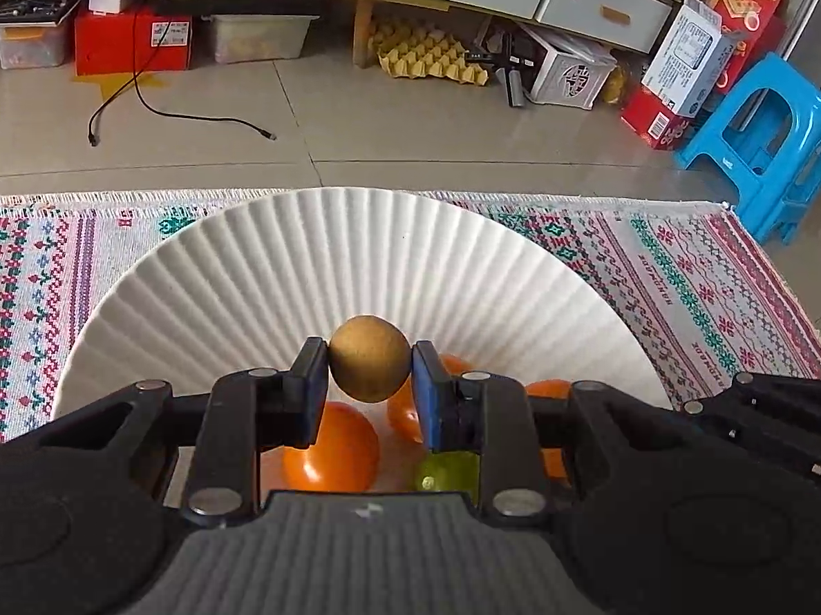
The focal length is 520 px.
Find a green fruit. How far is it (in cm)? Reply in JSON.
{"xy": [439, 473], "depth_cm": 14.7}
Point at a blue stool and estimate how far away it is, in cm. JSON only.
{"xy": [777, 168], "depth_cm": 100.1}
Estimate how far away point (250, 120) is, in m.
0.868
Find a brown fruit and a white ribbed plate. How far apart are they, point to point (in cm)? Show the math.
Brown fruit: at (370, 351), depth: about 14.2 cm
White ribbed plate: at (231, 295), depth: about 17.5 cm
Gap across the image: about 4.9 cm
Depth gap = 17.5 - 14.2 = 3.3 cm
Straight-line distance = sqrt(gap across the image^2 + depth gap^2) = sqrt(4.9^2 + 3.3^2) = 5.9 cm
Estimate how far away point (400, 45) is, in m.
1.151
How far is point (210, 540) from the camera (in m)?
0.051
